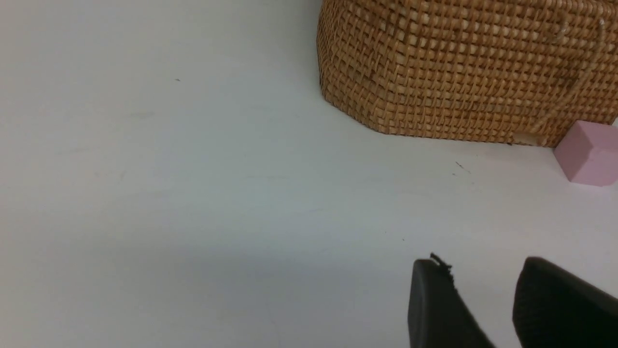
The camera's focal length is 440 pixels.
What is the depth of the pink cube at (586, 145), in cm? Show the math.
Physical span ≈ 4.7 cm
Endpoints: (586, 122), (586, 183)
Apparent span = 183 - 122 = 61 px
Distance = focal length × physical span / apparent span = 440 × 4.7 / 61 = 33.9 cm
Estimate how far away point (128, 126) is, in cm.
29.1
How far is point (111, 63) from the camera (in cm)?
33.6
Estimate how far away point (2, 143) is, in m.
0.26
